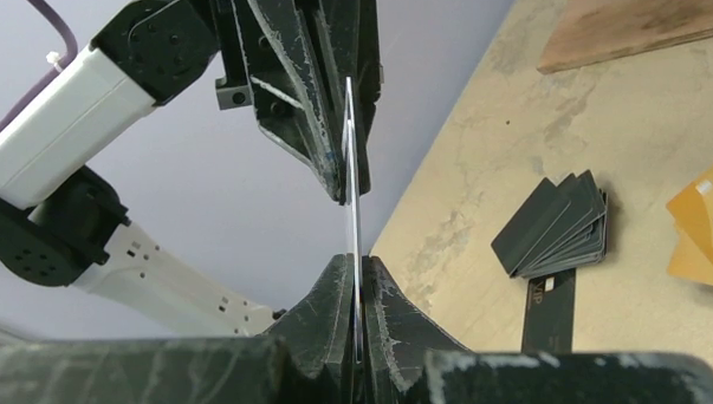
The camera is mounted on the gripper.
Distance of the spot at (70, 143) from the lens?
37.1 cm
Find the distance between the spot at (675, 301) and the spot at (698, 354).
3.8 cm
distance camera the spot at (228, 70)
23.6 cm
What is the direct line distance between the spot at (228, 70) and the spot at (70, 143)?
20.1 cm
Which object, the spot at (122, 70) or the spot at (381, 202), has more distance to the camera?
The spot at (381, 202)
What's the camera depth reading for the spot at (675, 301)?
32.8 cm
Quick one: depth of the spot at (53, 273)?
43.9 cm
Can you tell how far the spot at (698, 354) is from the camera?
30.1 cm
